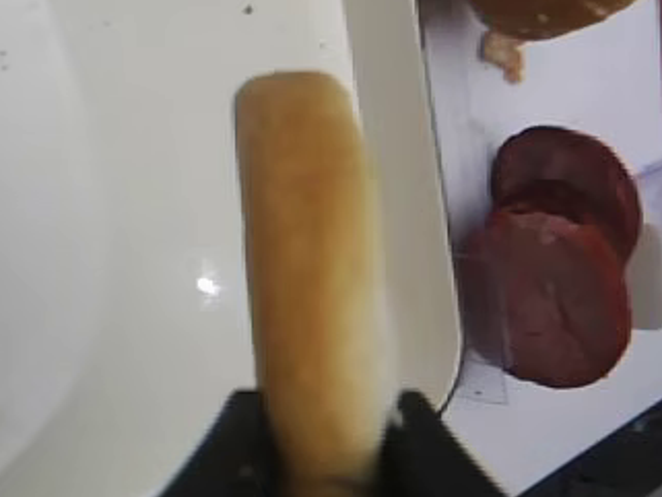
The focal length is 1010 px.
Order the point at (351, 52) and the point at (1, 302) by distance to the camera: which is closest? The point at (1, 302) is closer.
Given the point at (576, 83) and the point at (77, 135), return the one closer to the camera. The point at (77, 135) is closest.
closest to cam between the point at (421, 100) and the point at (359, 423)? That's the point at (359, 423).
Distance, the point at (462, 409) to the point at (576, 83)? No need to be exact. I'd say 142 mm.
please estimate depth for the point at (462, 409)
No need to be exact. Its depth is about 382 mm.
